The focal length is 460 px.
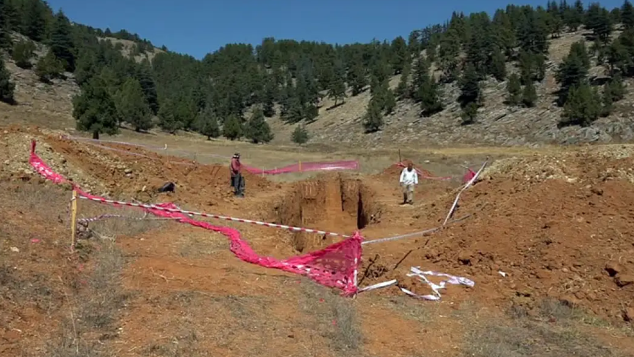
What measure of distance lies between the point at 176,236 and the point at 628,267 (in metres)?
8.26

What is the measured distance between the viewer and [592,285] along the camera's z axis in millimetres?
7196

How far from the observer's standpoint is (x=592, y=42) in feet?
232

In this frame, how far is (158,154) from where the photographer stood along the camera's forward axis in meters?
21.7

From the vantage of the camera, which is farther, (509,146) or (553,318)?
(509,146)

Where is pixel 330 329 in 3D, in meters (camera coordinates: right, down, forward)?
(0.17, 1.93, 5.86)

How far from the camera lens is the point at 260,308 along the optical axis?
6.36 meters

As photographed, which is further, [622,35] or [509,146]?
[622,35]

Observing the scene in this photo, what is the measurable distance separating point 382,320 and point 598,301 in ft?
11.0

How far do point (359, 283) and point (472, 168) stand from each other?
59.1ft

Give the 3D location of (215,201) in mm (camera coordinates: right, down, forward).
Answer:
(-3364, 771, 15331)

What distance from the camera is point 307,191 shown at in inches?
825

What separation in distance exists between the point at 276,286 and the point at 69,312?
3.01 meters

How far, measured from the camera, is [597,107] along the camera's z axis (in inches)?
1659

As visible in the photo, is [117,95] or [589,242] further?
[117,95]

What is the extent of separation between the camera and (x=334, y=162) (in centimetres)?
2854

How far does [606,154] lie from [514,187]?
8.13 feet

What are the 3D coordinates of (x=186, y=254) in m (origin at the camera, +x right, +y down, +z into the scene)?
(-2.49, 1.45, 8.76)

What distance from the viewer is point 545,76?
5887 centimetres

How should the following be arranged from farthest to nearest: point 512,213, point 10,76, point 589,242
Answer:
1. point 10,76
2. point 512,213
3. point 589,242

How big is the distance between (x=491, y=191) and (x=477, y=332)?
5.64 metres

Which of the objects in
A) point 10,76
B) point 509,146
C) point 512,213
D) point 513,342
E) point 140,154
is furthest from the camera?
point 10,76

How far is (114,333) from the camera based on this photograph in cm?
512
